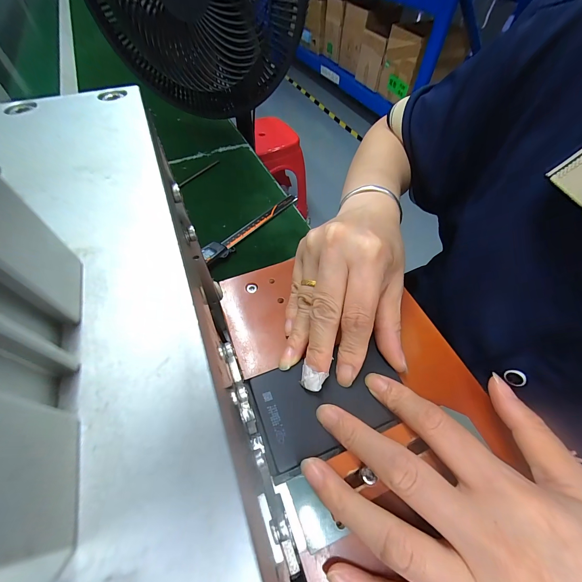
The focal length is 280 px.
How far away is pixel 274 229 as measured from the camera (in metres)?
0.412

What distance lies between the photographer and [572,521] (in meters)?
0.110

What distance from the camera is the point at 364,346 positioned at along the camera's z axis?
16.4 centimetres

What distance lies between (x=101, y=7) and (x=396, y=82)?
5.595 ft

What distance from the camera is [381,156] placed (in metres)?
0.292

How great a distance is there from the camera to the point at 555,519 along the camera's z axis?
0.358 feet

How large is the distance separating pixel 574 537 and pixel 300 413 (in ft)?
0.393

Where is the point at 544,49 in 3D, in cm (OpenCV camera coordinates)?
(15.8, -15.0, 17.2)

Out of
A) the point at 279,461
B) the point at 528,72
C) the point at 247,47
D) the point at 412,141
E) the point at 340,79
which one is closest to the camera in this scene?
the point at 279,461

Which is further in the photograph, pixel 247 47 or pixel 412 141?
pixel 247 47

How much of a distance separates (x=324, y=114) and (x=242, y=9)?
209.8 cm

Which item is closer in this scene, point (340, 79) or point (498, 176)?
point (498, 176)

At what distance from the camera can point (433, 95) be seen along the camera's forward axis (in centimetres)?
27.4

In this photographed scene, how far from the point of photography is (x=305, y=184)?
1288mm

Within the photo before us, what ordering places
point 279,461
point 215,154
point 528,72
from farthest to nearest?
point 215,154, point 528,72, point 279,461

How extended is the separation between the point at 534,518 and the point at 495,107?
0.253 m

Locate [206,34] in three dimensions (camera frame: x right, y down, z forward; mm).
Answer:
(-129, -391, 421)

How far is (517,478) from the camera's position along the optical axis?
0.118m

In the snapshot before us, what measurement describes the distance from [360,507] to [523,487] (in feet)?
0.226

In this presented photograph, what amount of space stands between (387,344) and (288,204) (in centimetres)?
32.3

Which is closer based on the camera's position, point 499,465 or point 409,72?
point 499,465

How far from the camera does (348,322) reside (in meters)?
0.161

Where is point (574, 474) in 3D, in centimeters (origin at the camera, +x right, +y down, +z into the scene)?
(13.4, 8.6, 13.0)
